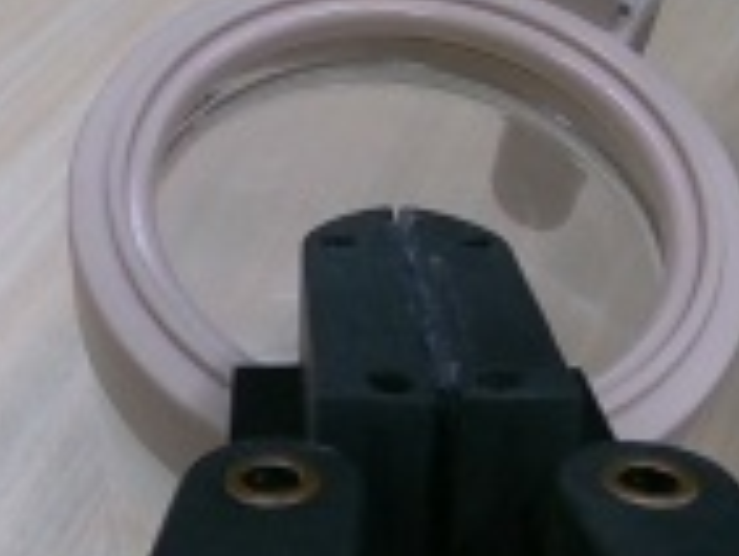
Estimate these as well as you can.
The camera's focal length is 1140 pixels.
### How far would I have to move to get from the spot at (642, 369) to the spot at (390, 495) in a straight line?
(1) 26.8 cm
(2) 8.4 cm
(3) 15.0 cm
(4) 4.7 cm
4

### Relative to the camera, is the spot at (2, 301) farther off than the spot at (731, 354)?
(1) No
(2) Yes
2

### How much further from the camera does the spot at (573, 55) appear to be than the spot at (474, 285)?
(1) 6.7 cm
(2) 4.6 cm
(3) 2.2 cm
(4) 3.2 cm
2

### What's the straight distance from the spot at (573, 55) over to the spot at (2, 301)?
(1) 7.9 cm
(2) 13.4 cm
2

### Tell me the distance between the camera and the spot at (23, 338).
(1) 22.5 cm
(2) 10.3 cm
1

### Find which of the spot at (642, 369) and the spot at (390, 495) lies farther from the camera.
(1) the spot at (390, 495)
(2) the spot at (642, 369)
2

